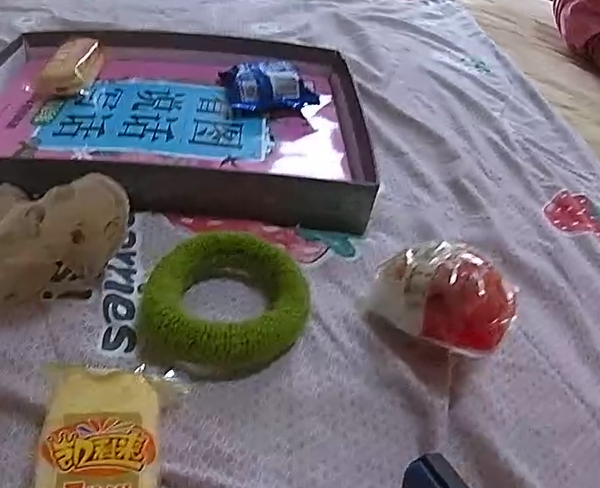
d(the yellow snack pack at (95,482), pixel (316,327)) (metres)	0.128
the yellow snack pack at (95,482) observed depth (metres)	0.139
how much farther pixel (316,327) is than pixel (57,193) (metres)	0.041
pixel (487,187) → pixel (426,271) length (metres)	0.187
pixel (279,214) camera depth (metres)	0.310
lens-to-pixel (487,187) distance (metres)	0.380
pixel (426,271) depth value (metres)	0.224
viewer distance to pixel (164,353) (metres)	0.212
